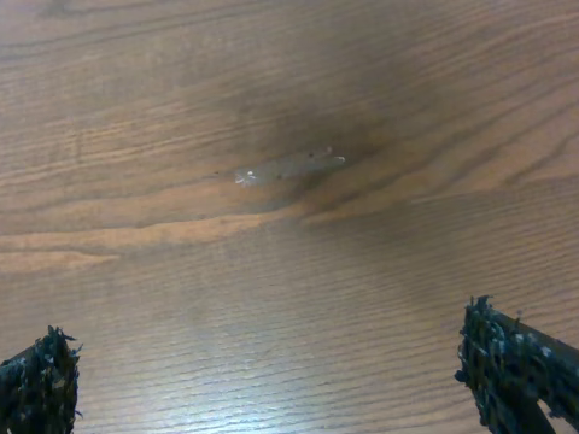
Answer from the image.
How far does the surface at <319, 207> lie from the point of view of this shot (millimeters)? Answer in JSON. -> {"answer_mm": 289}
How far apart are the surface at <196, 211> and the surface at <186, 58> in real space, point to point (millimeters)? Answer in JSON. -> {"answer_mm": 135}
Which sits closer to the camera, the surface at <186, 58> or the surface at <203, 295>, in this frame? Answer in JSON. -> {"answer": "surface at <203, 295>"}
